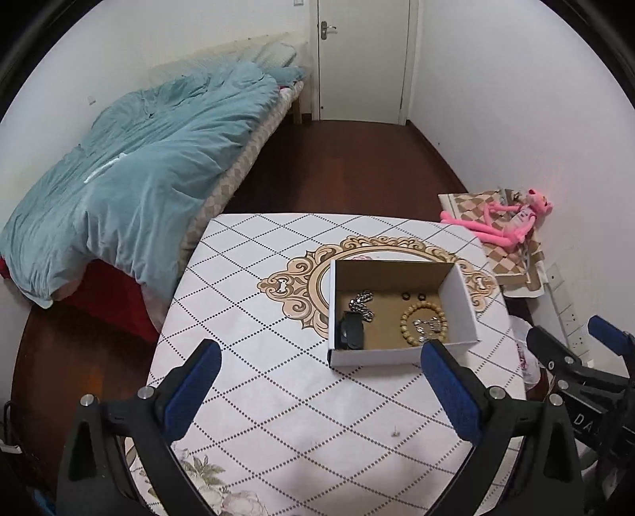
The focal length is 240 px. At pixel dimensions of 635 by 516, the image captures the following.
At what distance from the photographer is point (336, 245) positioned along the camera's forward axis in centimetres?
42.0

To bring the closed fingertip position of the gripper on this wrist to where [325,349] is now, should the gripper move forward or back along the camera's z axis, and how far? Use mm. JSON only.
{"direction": "forward", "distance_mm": 177}

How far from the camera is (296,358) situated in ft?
0.98

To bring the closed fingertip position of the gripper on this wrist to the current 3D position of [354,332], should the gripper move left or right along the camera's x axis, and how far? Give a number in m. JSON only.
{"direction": "right", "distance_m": 0.040}

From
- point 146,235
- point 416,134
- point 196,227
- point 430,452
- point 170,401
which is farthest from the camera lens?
point 416,134

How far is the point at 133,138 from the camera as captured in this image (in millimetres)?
661

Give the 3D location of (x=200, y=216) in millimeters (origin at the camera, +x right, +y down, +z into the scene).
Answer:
(-264, -119, 487)

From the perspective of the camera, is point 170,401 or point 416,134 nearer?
point 170,401

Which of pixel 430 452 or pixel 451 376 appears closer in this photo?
pixel 451 376

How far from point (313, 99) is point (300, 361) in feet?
7.66

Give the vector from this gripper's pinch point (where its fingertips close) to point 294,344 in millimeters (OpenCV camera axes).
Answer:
(-33, 64, 182)

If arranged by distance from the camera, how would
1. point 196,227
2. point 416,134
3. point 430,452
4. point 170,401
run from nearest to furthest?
point 170,401 → point 430,452 → point 196,227 → point 416,134

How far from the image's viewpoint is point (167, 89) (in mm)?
1141

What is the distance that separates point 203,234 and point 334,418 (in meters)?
0.40

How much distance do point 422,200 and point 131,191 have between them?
1.34 metres

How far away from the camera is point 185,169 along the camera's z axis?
1.330 feet

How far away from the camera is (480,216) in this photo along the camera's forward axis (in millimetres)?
808

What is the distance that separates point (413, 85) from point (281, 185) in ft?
5.52

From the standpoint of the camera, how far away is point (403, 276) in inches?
12.95

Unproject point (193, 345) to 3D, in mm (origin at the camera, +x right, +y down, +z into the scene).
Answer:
(-180, 109, 305)

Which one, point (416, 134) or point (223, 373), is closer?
point (223, 373)

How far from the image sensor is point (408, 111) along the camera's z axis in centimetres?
190.6

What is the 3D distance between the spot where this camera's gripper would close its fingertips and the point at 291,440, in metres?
0.20

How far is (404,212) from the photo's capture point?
118.6cm

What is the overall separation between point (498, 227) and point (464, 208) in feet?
0.54

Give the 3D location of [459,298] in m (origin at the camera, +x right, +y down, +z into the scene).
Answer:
(0.189, 0.038, 0.287)

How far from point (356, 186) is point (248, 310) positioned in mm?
1156
